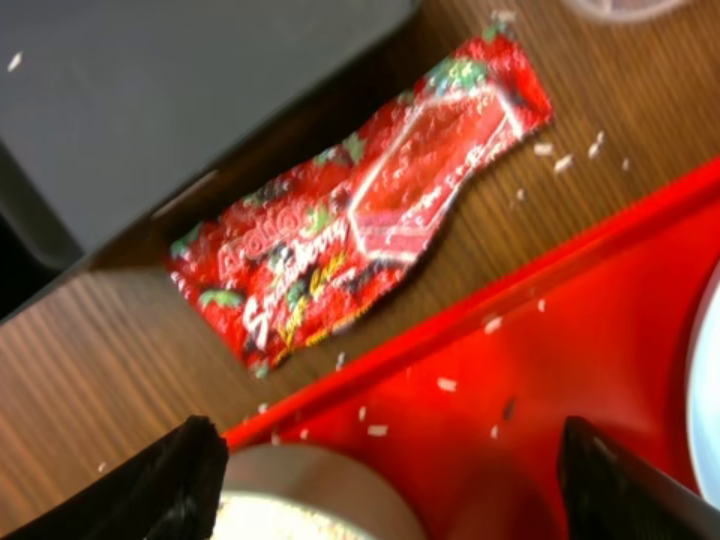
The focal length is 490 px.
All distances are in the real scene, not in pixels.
> Measure the straight-line distance from pixel (456, 207) to pixel (642, 152).
2.3 in.
> farther from camera: pixel (161, 468) or pixel (444, 203)?
Pixel (444, 203).
> Is pixel (303, 138) nearer than 5 in to the camera or not? Write 1 for yes and 0 for no.
0
> Is pixel (536, 333) less than 4.1 in out from the lens? Write 1 for yes and 0 for no.
0
> How far into the scene is pixel (636, 108), counting from the camera?
5.6 in.
